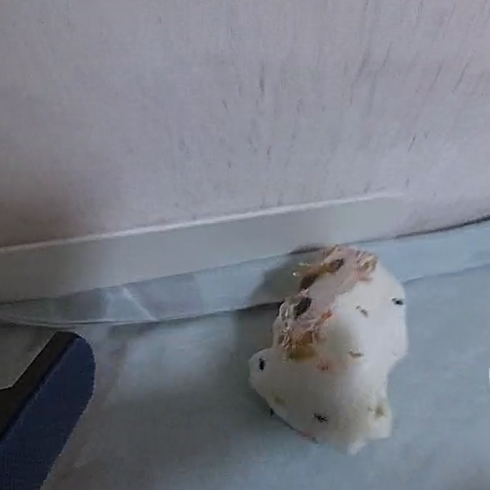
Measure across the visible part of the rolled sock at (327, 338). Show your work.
True span ≈ 4.6 cm
Edges: (277, 313), (392, 372)
Span in the image = √((392 − 277)² + (372 − 313)²) = 129 px
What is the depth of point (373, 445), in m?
0.178
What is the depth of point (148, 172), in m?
0.158
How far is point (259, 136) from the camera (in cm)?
16.1
